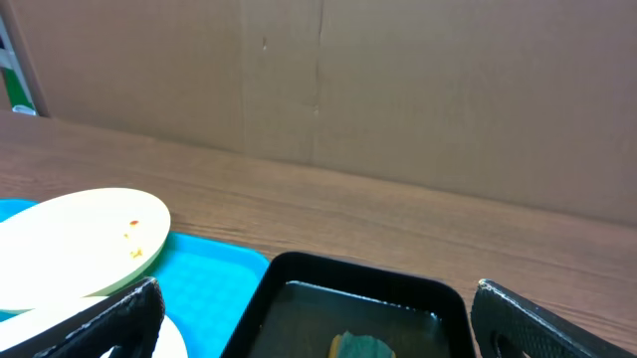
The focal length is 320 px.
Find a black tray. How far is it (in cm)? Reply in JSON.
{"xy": [321, 297], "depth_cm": 33.5}
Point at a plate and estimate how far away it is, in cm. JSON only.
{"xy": [83, 242], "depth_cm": 37.7}
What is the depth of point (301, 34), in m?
0.559
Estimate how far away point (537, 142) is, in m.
0.529
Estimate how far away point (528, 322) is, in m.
0.071
